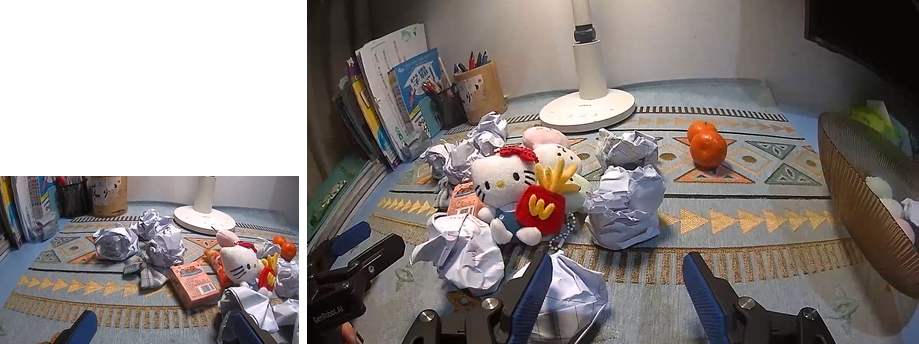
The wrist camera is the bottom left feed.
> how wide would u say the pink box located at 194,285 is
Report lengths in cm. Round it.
5 centimeters
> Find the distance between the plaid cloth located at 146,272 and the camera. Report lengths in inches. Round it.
8 inches
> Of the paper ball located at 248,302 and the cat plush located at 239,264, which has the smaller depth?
the paper ball
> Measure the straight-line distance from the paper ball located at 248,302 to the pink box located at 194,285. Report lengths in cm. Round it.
7 centimeters
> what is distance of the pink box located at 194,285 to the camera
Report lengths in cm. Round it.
19 centimeters
